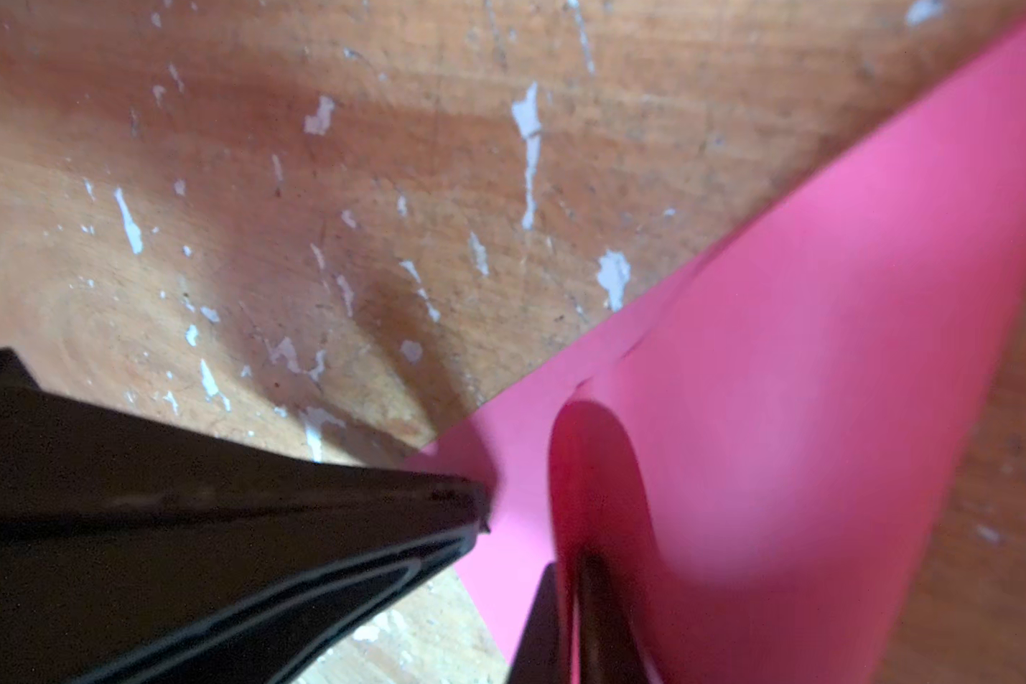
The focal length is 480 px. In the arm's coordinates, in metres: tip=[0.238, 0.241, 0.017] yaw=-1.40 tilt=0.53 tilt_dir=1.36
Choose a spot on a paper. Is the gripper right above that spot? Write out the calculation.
Paper: at (830, 338)
Where the gripper would land: (585, 574)
Error right in the image ≈ 0.037 m
Error up in the image ≈ 0.054 m
Image right, in the arm's axes = (cos(yaw), sin(yaw)) = (cos(-1.40), sin(-1.40)) = (0.170, -0.985)
Image up, in the arm's axes = (-sin(yaw), cos(yaw)) = (0.985, 0.170)
Move = error right · image right + error up · image up = 0.037 · (0.170, -0.985) + 0.054 · (0.985, 0.170) = (0.059, -0.027) m
New position = tip + move = (0.238, 0.241) + (0.059, -0.027) = (0.297, 0.214) m
Length of the move = √(0.059² + (-0.027)²) = 0.065 m
Lined up (within 0.02 m)? 0.065 ≥ 0.02, so no
